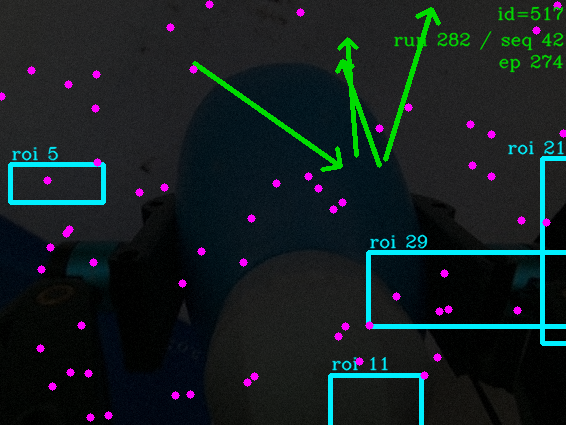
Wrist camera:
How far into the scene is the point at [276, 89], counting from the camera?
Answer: 97 mm
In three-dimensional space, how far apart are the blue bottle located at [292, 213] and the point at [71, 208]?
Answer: 238 mm
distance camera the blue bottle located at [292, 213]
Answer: 81 mm
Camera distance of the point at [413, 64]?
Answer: 248 mm
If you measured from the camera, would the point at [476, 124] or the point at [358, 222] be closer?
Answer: the point at [358, 222]
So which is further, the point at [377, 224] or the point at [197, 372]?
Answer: the point at [197, 372]
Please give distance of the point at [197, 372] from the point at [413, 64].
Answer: 242 mm
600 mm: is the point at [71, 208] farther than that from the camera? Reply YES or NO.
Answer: NO
